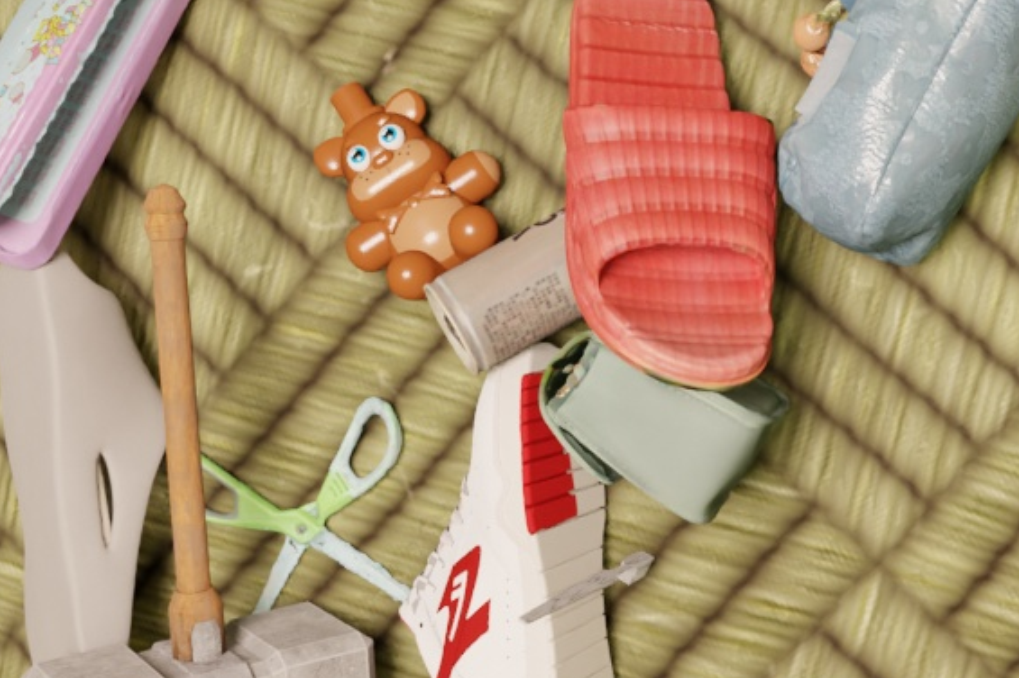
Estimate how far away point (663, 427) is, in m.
0.781
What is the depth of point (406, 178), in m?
0.848
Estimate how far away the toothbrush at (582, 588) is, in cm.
79.0
